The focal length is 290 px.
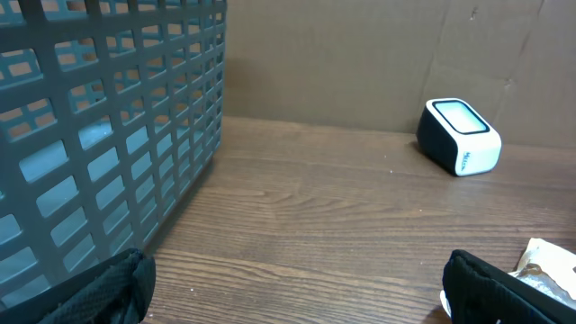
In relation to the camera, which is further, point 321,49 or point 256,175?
point 321,49

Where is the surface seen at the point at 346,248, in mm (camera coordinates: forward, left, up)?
(326, -64, -96)

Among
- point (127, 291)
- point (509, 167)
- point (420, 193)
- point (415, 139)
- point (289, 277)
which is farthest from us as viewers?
point (415, 139)

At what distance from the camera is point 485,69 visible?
52.3 cm

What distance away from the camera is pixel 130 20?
18.2cm

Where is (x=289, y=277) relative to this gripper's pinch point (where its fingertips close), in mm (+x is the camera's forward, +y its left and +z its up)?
(195, -2, -80)

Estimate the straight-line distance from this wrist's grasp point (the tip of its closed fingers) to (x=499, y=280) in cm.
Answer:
5.8

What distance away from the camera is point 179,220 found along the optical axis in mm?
354

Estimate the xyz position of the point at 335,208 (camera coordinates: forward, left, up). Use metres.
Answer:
(0.386, -0.062, -0.060)

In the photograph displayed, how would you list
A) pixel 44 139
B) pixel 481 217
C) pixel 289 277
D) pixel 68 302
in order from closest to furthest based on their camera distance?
pixel 68 302
pixel 44 139
pixel 289 277
pixel 481 217

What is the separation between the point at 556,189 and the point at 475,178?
0.384 feet

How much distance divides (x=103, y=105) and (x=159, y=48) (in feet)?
0.238

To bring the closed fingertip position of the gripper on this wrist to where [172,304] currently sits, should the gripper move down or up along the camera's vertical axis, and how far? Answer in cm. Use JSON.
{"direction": "down", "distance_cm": 9.3}

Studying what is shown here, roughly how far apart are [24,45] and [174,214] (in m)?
0.267

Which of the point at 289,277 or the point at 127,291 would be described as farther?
the point at 289,277

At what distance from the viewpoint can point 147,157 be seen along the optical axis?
244mm

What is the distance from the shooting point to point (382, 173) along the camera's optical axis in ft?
1.533

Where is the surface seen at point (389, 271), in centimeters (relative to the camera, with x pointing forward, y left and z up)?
(30.1, -10.4, -11.2)

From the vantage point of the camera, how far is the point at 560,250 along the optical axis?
0.991 feet

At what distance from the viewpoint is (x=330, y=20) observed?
52.3 centimetres

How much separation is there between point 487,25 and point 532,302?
1.890ft

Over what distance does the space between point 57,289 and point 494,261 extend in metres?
0.383

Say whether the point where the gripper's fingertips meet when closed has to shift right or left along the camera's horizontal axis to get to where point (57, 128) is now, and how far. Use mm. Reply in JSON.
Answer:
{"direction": "left", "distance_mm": 116}

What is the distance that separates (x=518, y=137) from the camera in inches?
22.55

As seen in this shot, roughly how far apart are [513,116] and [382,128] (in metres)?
0.243

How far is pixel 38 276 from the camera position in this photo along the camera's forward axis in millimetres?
155

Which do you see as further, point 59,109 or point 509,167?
point 509,167
